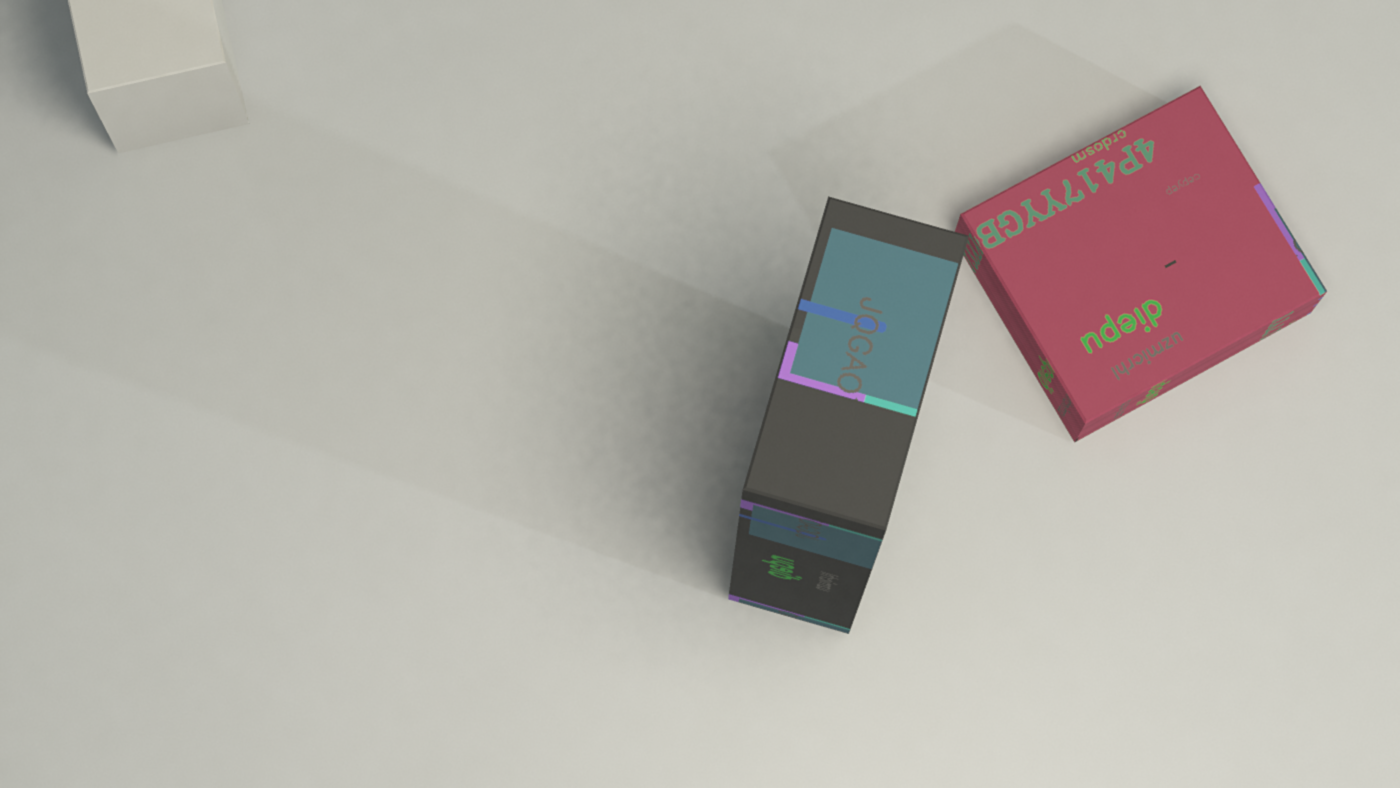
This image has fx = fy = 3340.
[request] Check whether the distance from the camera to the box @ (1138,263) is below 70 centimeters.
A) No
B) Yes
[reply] A)
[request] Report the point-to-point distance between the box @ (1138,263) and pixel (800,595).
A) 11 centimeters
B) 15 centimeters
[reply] B)
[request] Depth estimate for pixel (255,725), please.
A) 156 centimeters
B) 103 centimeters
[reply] B)
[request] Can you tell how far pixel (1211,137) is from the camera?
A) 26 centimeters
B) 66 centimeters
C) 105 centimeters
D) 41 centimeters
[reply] C)
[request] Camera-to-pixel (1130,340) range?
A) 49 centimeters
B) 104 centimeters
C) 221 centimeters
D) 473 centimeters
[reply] B)
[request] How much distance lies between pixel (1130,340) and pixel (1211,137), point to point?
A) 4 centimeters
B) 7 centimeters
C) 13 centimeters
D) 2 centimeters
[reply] B)
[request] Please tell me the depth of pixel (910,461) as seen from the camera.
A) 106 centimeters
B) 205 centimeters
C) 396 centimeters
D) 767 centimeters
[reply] A)
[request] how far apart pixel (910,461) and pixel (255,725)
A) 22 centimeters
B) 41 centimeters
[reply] A)
